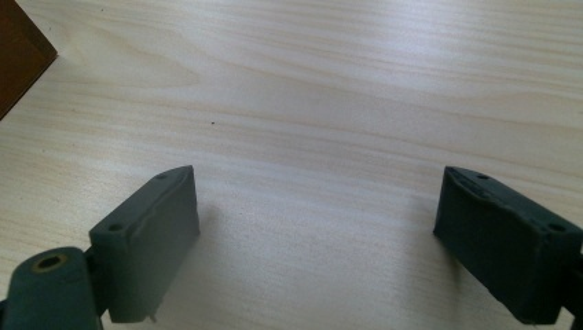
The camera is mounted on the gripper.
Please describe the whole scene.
Two dark gripper fingers stick in from the bottom left and bottom right, above a pale surface with wood grain. A brown object is partly visible in the top left corner, and there is a tiny dark speck on the surface. The area between the fingers looks empty.
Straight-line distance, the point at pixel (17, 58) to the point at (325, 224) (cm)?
14.2
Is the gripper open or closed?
Open
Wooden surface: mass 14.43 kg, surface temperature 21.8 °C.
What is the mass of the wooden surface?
The mass of the wooden surface is 14.43 kg.
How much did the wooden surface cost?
The photo can't show what the wooden surface cost, so I can't tell.
